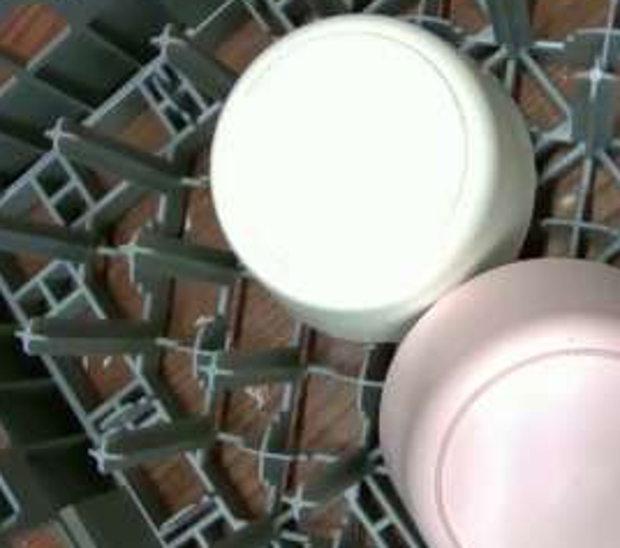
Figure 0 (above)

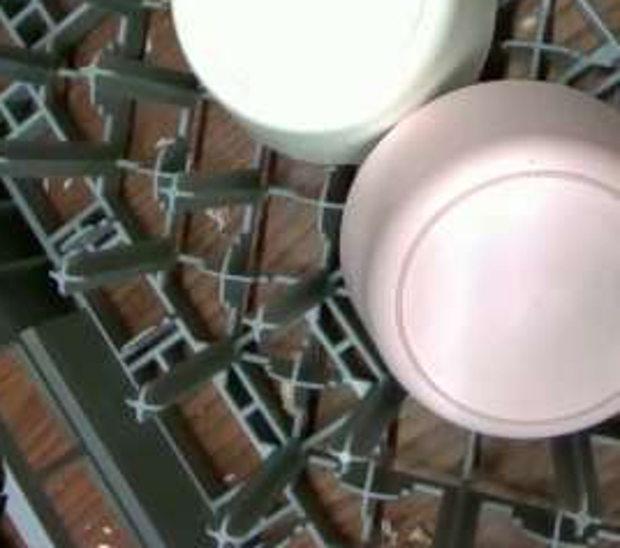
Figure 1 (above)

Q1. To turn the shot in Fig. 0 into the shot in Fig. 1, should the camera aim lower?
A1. yes

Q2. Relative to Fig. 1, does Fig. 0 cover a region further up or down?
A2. up

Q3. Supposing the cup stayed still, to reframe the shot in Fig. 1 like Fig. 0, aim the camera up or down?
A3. up

